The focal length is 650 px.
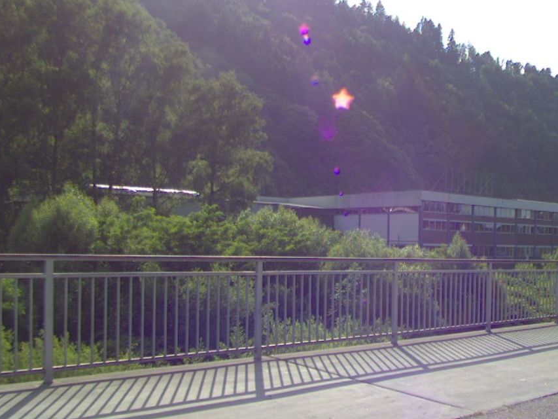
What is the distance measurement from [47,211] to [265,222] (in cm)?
1505

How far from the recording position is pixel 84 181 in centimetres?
6929

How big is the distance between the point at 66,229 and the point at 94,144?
39631 millimetres

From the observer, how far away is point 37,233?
3631cm

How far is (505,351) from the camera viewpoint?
8539mm

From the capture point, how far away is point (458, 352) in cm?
843

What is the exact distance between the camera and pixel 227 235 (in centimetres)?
3879

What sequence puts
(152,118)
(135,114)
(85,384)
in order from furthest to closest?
(152,118)
(135,114)
(85,384)

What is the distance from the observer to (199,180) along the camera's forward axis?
72.6 metres

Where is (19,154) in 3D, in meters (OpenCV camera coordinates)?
(-23.14, -4.65, 61.98)

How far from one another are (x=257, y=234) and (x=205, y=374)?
15465 mm

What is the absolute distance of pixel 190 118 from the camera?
260 feet

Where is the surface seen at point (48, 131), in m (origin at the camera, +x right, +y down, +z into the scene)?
(-21.90, -7.04, 66.08)

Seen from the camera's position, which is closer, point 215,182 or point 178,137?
point 178,137

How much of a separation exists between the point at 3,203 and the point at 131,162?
14.3m

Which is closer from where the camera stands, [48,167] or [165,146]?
[48,167]

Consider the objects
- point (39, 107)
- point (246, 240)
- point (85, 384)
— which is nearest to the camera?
point (85, 384)

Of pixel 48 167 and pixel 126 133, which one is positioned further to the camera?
pixel 126 133

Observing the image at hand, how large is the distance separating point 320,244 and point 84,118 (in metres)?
36.9

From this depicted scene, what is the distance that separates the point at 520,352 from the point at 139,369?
2217 centimetres

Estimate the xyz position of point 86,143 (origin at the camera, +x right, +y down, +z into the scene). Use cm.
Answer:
(-1808, -592, 6497)

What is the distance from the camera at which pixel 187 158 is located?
2871 inches

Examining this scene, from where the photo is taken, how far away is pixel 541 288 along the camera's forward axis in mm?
11752
